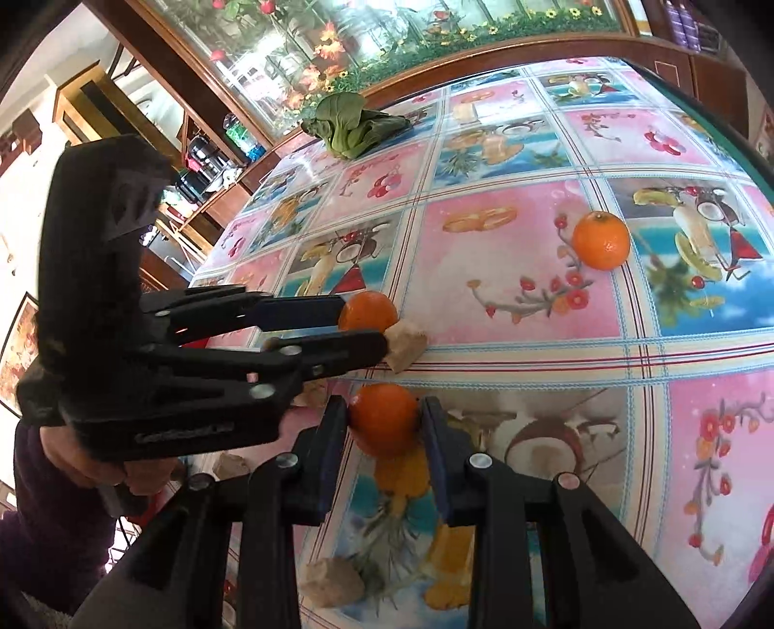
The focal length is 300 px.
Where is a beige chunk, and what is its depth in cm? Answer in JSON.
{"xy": [405, 345], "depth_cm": 14.9}
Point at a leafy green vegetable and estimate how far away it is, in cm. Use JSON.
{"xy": [356, 125], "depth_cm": 34.0}
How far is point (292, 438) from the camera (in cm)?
17.1
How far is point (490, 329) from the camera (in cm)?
14.4
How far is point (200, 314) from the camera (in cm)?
13.6
